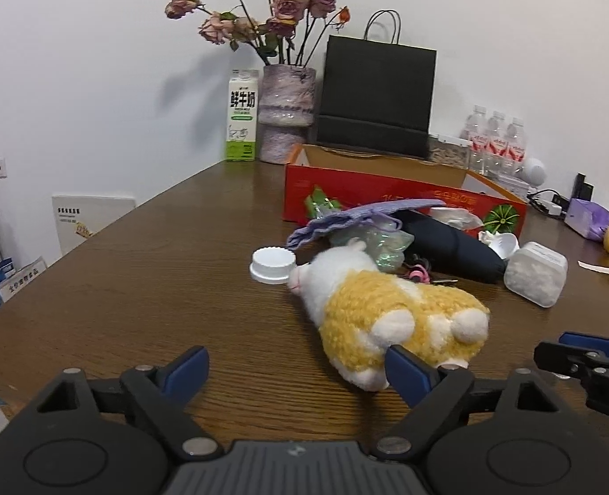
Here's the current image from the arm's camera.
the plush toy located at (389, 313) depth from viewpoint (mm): 155
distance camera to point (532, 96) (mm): 711
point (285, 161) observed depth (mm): 778
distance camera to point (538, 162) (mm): 730
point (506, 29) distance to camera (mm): 646
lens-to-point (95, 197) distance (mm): 991
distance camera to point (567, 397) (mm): 162
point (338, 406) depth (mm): 165
